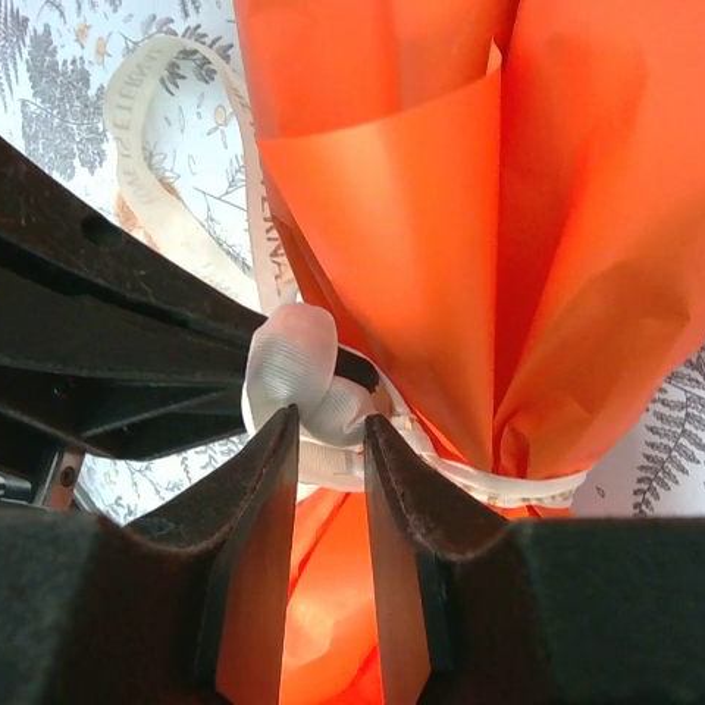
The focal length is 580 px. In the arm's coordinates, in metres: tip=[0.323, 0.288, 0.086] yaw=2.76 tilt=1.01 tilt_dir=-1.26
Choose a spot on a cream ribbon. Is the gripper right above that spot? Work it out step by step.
Cream ribbon: at (293, 356)
Going straight down, the gripper lands at: (329, 424)
Error right in the picture ≈ -0.002 m
Error up in the picture ≈ 0.019 m
Picture right, in the arm's axes = (cos(yaw), sin(yaw)) = (cos(2.76), sin(2.76)) = (-0.928, 0.372)
Picture up, in the arm's axes = (-sin(yaw), cos(yaw)) = (-0.372, -0.928)
Move = error right × picture right + error up × picture up = -0.002 × (-0.928, 0.372) + 0.019 × (-0.372, -0.928) = (-0.005, -0.018) m
New position = tip + move = (0.323, 0.288) + (-0.005, -0.018) = (0.318, 0.270) m
Distance to move = √((-0.005)² + (-0.018)²) = 0.019 m
Lined up (within 0.02 m)? 0.019 < 0.02, so yes
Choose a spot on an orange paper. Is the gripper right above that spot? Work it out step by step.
Orange paper: at (528, 223)
Going straight down, the gripper lands at: (329, 424)
Error right in the picture ≈ 0.043 m
Error up in the picture ≈ 0.049 m
Picture right, in the arm's axes = (cos(yaw), sin(yaw)) = (cos(2.76), sin(2.76)) = (-0.928, 0.372)
Picture up, in the arm's axes = (-sin(yaw), cos(yaw)) = (-0.372, -0.928)
Move = error right × picture right + error up × picture up = 0.043 × (-0.928, 0.372) + 0.049 × (-0.372, -0.928) = (-0.058, -0.029) m
New position = tip + move = (0.323, 0.288) + (-0.058, -0.029) = (0.265, 0.259) m
Distance to move = √((-0.058)² + (-0.029)²) = 0.065 m
Lined up (within 0.02 m)? 0.065 ≥ 0.02, so no
